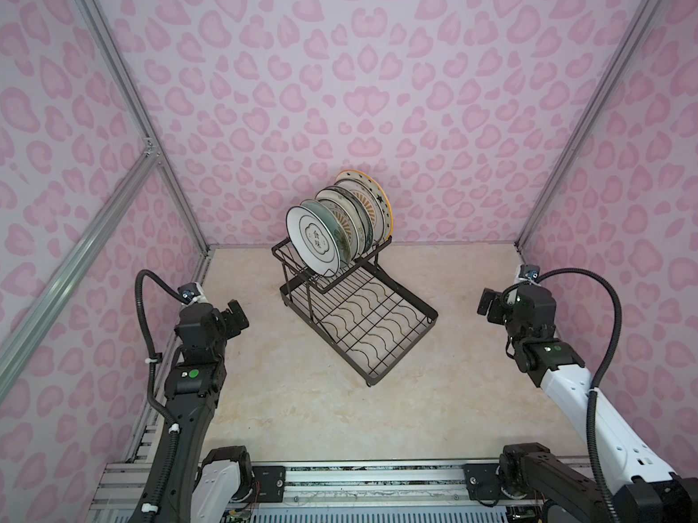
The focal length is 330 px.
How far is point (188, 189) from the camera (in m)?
1.072
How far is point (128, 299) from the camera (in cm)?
87.7
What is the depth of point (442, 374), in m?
0.921
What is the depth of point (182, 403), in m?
0.507
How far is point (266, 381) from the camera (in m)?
0.915
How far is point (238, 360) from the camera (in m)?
0.949
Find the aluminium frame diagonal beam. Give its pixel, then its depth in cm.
(14, 349), 53.7 cm
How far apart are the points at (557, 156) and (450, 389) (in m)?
0.760
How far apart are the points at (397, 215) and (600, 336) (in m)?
0.687
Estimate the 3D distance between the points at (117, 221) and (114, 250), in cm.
9.6
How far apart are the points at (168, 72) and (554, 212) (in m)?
1.196
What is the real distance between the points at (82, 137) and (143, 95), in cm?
21.9
